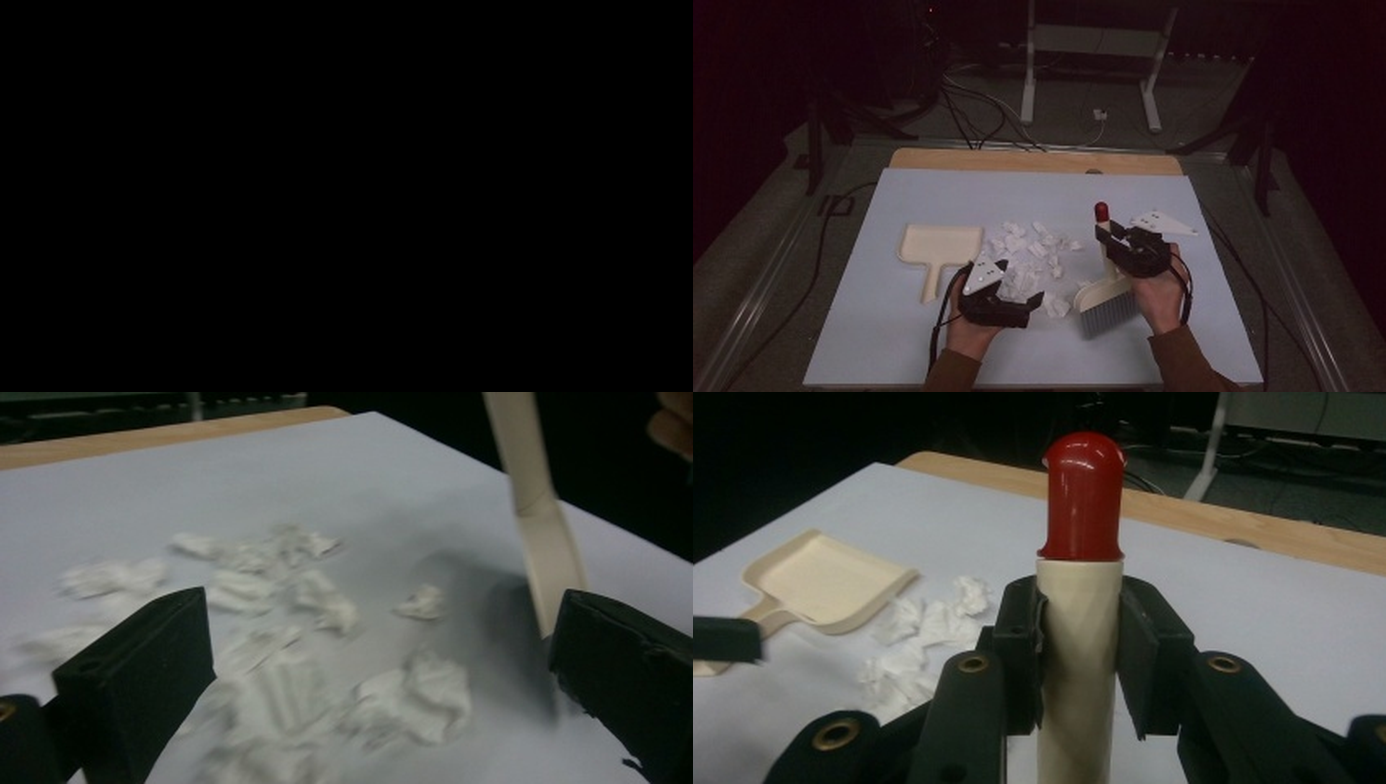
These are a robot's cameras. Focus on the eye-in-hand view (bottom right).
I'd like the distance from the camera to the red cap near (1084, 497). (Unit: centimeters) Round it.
approximately 8cm
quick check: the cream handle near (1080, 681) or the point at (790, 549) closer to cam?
the cream handle near (1080, 681)
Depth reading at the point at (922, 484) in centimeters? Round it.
approximately 52cm
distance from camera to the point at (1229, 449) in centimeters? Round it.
approximately 177cm
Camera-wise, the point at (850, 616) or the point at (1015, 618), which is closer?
the point at (1015, 618)
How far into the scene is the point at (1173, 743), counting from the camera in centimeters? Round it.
approximately 23cm
